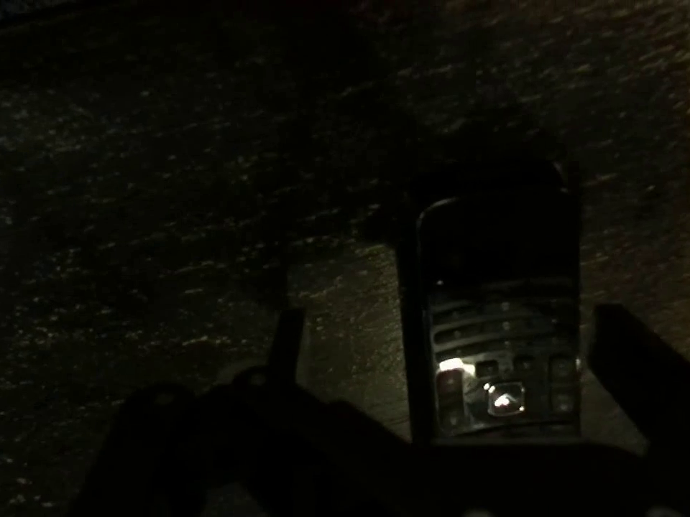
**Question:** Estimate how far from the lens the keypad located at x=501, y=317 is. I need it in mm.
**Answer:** Around 162 mm.

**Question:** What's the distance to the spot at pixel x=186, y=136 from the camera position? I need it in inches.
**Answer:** Somewhere near 6.5 in.

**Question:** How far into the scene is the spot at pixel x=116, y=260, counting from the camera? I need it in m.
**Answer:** Close to 0.173 m.

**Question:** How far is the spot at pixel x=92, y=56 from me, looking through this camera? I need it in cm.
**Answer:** 15.8 cm.

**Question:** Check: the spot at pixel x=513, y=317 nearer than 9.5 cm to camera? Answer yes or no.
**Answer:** no

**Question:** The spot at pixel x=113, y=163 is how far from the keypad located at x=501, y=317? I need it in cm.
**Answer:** It comes to 13.0 cm.

